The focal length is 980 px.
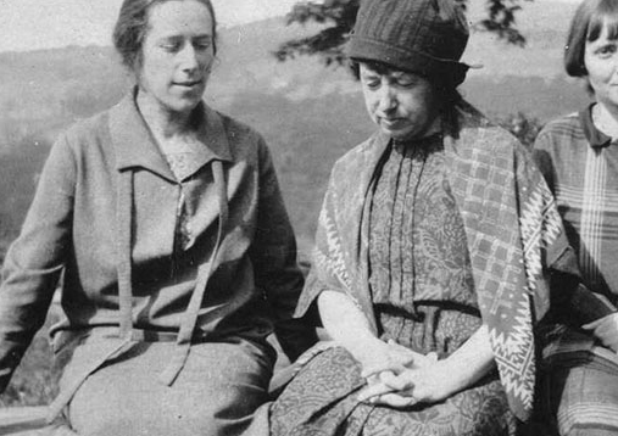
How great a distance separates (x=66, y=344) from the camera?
3.03 m

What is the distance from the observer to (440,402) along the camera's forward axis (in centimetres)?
258

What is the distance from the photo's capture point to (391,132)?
9.35 feet

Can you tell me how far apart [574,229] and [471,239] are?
0.45 m

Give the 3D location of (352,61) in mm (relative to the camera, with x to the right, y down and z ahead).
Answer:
(127, -450, 2827)

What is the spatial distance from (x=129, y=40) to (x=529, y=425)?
1621 mm

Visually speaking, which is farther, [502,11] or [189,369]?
[502,11]

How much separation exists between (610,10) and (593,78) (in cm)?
22

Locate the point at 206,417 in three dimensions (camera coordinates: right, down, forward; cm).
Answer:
(-28, 54, 266)

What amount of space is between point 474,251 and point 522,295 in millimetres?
183

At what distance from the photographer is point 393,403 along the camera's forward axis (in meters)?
2.56

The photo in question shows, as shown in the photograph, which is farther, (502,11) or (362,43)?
(502,11)

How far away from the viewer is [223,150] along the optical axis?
3055 millimetres

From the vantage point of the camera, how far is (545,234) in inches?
108

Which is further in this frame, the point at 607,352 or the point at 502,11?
the point at 502,11

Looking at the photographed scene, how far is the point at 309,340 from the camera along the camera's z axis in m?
3.19

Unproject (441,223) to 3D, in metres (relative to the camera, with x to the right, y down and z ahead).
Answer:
(0.38, 0.02, 2.80)

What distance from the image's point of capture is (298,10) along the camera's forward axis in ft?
26.8

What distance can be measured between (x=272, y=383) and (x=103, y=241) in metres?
0.69

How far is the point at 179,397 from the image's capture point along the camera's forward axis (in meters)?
2.70

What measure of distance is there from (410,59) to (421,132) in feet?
0.88
